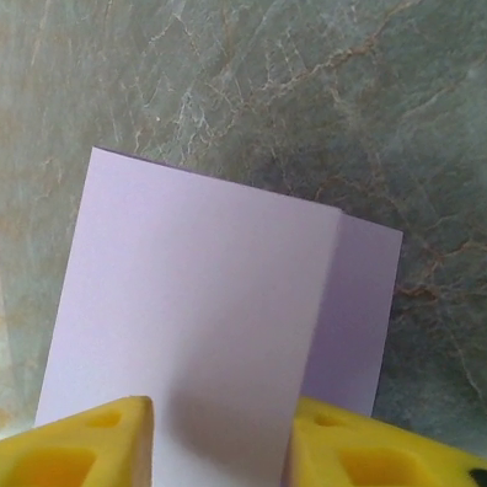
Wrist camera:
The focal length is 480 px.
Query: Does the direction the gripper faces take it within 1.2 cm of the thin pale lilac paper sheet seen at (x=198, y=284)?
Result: nope
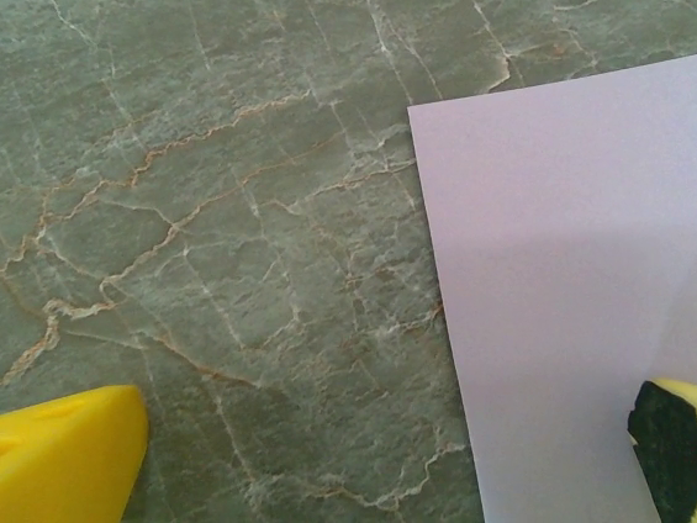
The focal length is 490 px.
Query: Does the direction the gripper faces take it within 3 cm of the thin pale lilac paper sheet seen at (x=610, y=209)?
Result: nope
